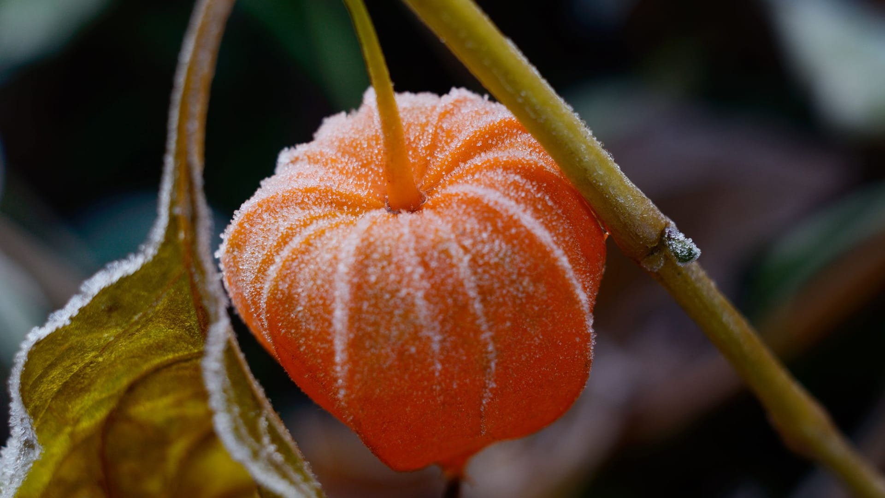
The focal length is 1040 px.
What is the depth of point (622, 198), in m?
0.126
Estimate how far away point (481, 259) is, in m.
0.118
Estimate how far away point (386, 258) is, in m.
0.118
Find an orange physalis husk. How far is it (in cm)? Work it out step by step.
Location: (424, 278)
Edges: (267, 180), (583, 382)
Apparent size = √((583 − 267)² + (382 − 180)²) = 375 px
Real size ≈ 4.4 cm
Distance = focal length × real size / apparent size = 1040 × 4.4 / 375 = 12.2 cm
